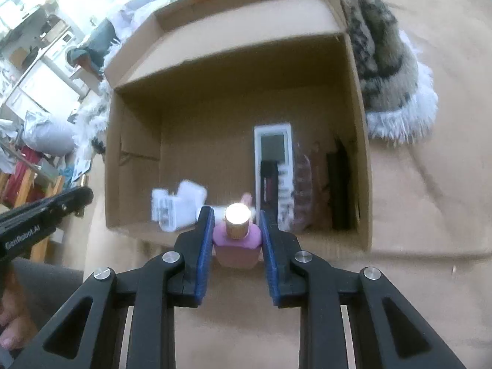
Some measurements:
How far back from the lens is the gold cap?
~10 centimetres.

the gold cap broader than 3 centimetres
Write 1 for yes and 0 for no.
0

